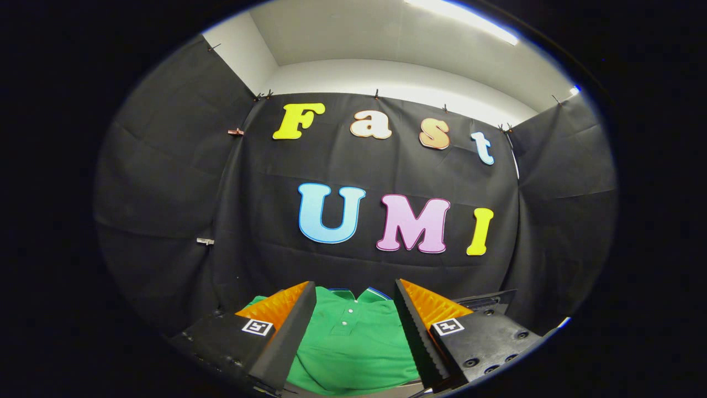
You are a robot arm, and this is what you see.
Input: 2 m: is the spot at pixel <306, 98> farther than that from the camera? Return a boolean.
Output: False
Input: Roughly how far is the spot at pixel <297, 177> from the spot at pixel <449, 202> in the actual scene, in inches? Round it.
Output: 35 in
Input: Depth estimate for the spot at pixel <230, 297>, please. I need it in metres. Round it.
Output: 0.77 m
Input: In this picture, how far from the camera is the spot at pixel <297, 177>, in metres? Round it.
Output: 0.95 m
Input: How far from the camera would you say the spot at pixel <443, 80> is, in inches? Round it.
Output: 44 in
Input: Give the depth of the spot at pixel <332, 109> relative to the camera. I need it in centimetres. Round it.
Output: 103 cm
